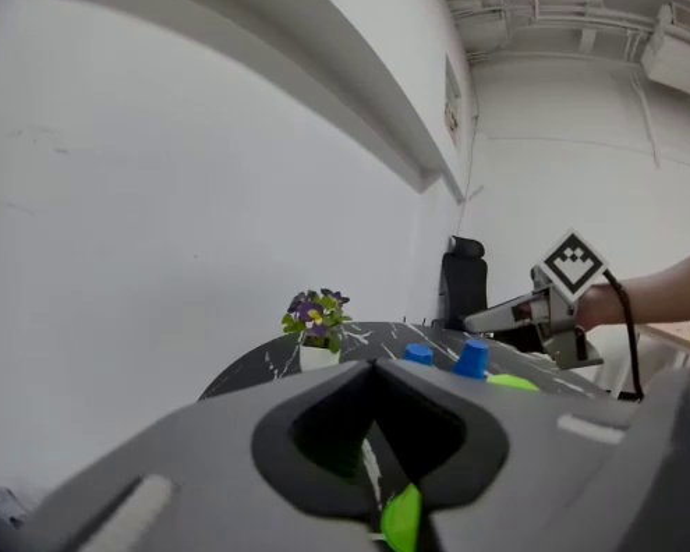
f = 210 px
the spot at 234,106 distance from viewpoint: 13.0in
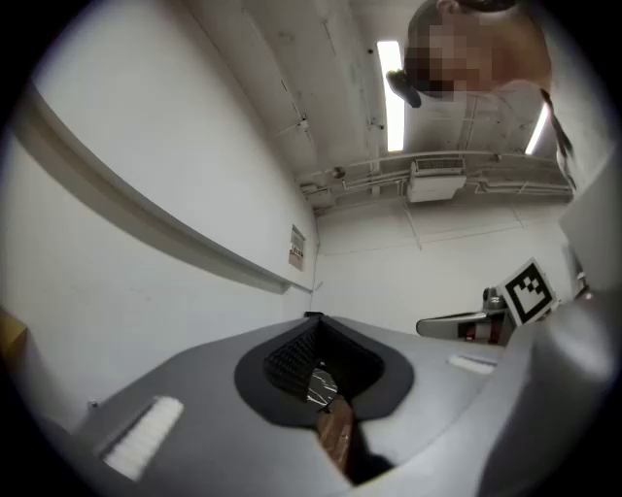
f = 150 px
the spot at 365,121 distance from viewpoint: 55.9in
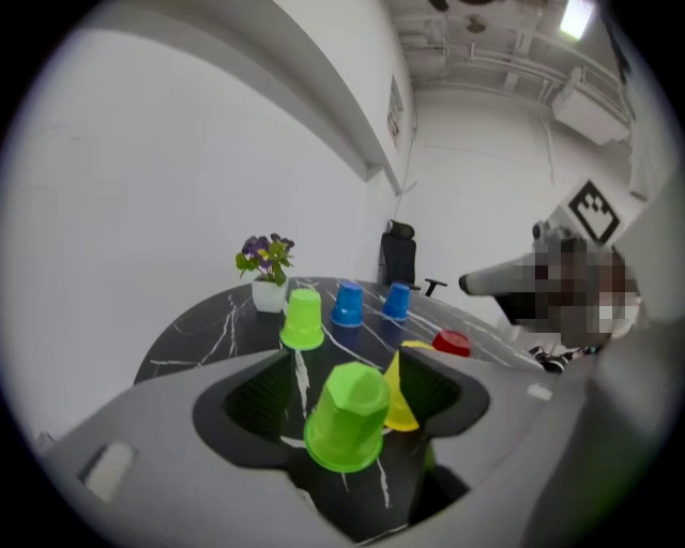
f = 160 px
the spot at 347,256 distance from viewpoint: 44.5in
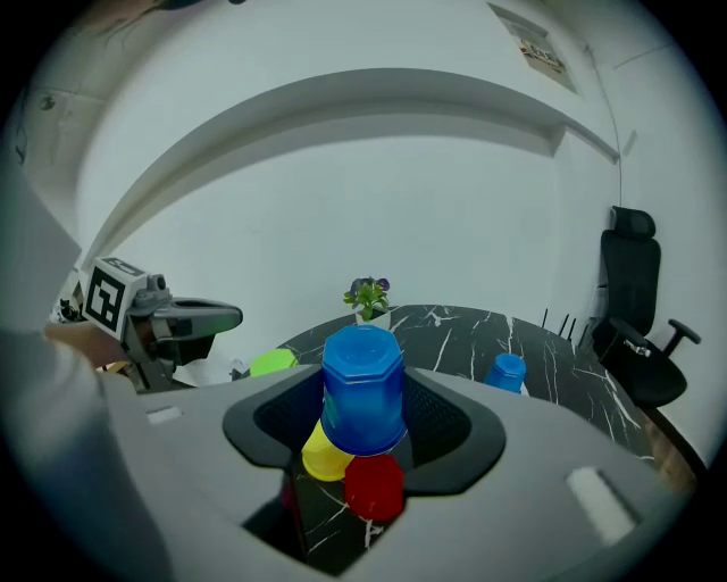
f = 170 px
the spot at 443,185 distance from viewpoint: 20.5in
